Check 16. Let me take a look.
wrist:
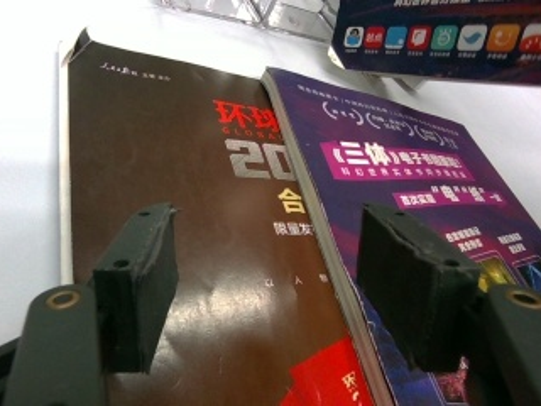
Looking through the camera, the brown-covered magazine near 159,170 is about 143 millimeters away.
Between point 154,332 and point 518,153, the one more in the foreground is point 154,332.
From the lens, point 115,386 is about 87 millimeters away.
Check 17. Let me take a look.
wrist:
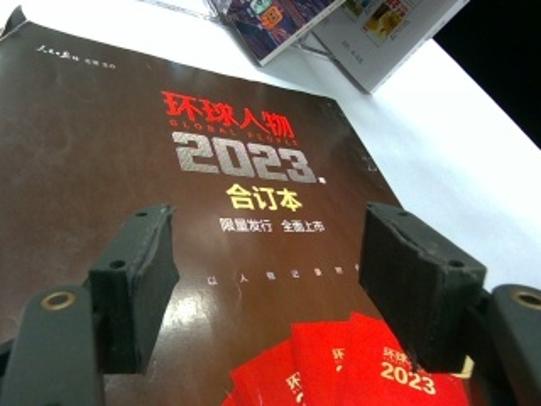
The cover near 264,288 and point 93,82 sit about 115 millimeters from each other.
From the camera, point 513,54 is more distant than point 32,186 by 610 millimeters.
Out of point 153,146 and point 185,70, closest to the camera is point 153,146.
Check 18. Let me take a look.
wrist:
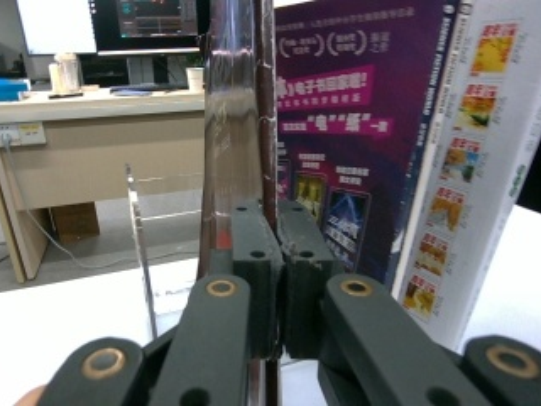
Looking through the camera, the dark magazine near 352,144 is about 250 millimeters away.
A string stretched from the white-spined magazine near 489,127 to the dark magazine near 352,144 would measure 89 millimeters.
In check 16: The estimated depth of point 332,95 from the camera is 229 millimeters.
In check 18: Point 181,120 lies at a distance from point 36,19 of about 3234 millimeters.
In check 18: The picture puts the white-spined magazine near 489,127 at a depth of 251 millimeters.
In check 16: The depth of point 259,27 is 268 millimeters.
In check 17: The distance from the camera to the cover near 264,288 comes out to 139 millimeters.
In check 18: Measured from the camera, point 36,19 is 3499 millimeters away.
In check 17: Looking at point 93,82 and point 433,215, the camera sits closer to point 93,82.
